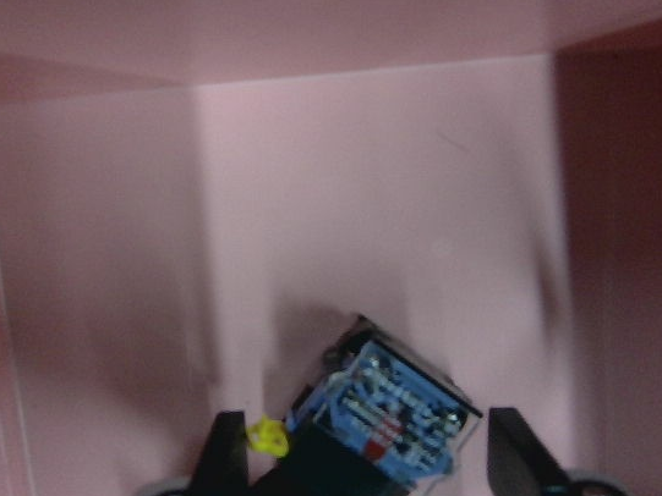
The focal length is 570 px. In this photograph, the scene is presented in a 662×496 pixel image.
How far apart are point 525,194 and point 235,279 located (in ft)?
0.27

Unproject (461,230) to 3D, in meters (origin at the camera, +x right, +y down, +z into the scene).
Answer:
(0.036, -0.005, 0.157)

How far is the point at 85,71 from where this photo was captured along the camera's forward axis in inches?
5.02

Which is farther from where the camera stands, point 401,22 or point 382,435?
point 382,435

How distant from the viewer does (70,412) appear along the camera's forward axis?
6.32 inches

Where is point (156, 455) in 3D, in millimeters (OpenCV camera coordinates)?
(-50, 59, 163)

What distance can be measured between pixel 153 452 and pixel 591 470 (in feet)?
0.37

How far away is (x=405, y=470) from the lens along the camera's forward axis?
14.4 centimetres

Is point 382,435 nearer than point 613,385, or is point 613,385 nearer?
point 382,435

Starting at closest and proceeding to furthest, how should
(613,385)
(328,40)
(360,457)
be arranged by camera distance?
(328,40)
(360,457)
(613,385)

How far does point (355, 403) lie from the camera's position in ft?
0.47

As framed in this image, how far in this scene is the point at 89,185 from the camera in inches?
6.02

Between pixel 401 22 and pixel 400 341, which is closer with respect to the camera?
pixel 401 22

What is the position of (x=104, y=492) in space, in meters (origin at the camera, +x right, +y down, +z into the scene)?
(-0.065, 0.071, 0.164)

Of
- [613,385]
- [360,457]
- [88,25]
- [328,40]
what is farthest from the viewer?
[613,385]

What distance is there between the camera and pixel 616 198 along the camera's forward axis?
15.7 cm

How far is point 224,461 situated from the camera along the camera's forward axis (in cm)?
12.2

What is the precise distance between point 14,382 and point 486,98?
0.15 meters

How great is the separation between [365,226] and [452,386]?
4.9cm

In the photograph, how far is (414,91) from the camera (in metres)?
0.15

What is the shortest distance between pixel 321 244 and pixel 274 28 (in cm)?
6.3

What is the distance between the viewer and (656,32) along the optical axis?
0.14 metres

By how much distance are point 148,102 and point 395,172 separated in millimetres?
69
